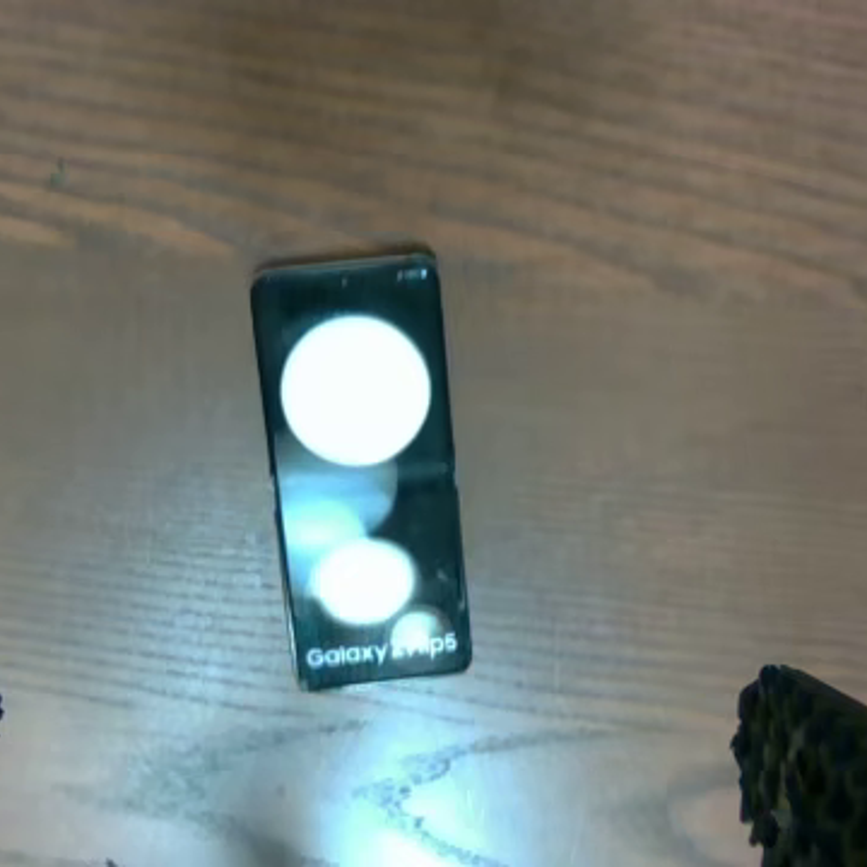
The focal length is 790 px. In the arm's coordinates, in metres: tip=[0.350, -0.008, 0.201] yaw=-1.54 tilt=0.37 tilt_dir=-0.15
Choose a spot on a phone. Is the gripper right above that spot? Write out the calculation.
Phone: at (345, 314)
Spot straight below the gripper: (325, 474)
Error right in the picture ≈ 0.008 m
Error up in the picture ≈ 0.060 m
Picture right, in the arm's axes = (cos(yaw), sin(yaw)) = (cos(-1.54), sin(-1.54)) = (0.031, -1.000)
Picture up, in the arm's axes = (-sin(yaw), cos(yaw)) = (1.000, 0.031)
Move = error right × picture right + error up × picture up = 0.008 × (0.031, -1.000) + 0.060 × (1.000, 0.031) = (0.060, -0.006) m
New position = tip + move = (0.350, -0.008) + (0.060, -0.006) = (0.410, -0.014) m
Length of the move = √(0.060² + (-0.006)²) = 0.060 m
Lined up (within 0.02 m)? 0.060 ≥ 0.02, so no
